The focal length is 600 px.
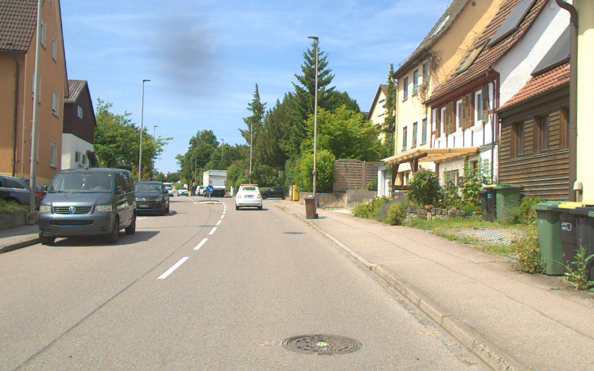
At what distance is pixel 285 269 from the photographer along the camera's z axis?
10844mm

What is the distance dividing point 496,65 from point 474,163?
148 inches

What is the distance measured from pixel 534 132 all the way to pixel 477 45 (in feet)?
35.2

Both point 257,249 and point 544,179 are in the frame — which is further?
point 544,179

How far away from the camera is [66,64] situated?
35.6 m

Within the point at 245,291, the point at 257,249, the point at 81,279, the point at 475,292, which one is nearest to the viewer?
the point at 475,292

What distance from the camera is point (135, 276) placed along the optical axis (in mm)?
10032

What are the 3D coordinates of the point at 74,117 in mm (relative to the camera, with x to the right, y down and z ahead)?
(-15941, -4690, 42897)

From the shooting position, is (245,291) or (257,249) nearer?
(245,291)

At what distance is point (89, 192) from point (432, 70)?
17.1 metres

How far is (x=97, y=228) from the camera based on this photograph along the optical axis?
15013mm

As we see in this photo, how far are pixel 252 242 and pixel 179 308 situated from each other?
27.6 ft

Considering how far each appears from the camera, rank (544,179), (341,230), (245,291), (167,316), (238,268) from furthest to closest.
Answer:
(341,230) → (544,179) → (238,268) → (245,291) → (167,316)

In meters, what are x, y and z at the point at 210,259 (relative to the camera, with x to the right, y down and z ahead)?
(-1.77, 1.45, 12.24)

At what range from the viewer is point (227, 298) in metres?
8.10

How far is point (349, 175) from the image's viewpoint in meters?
37.1

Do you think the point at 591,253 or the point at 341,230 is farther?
the point at 341,230

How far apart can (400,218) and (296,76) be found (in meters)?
34.3

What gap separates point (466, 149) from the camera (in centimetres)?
2104

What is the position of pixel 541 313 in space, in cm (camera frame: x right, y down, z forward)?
(265, 133, 650)

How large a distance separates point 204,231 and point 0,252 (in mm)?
7402

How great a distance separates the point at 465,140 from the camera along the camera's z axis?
2275cm

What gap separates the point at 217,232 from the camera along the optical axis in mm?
19034
